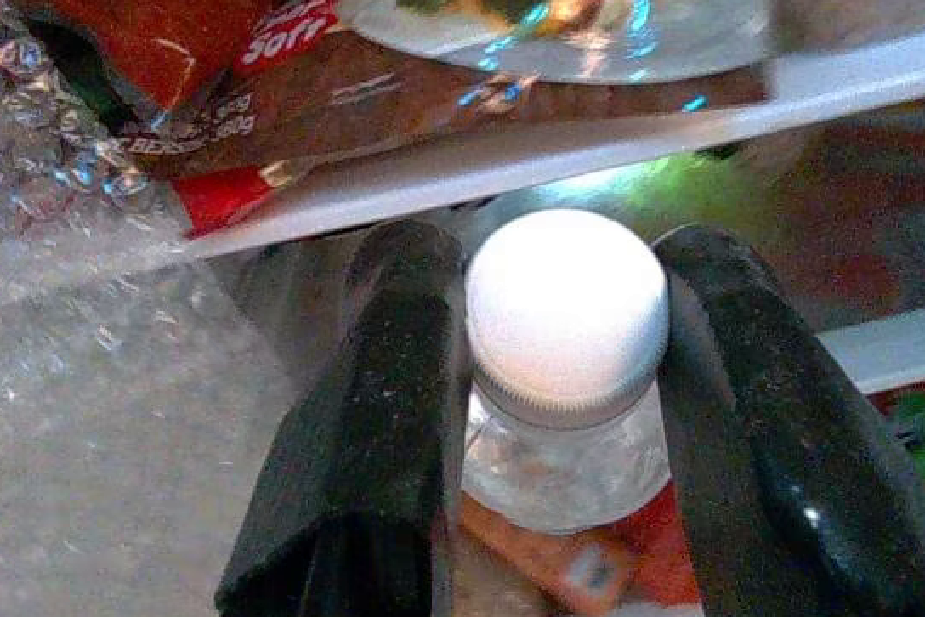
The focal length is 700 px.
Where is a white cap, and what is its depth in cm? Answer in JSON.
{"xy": [567, 291], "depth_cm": 8.8}
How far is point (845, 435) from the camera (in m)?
0.060
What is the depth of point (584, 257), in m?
0.091
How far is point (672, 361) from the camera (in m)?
0.088
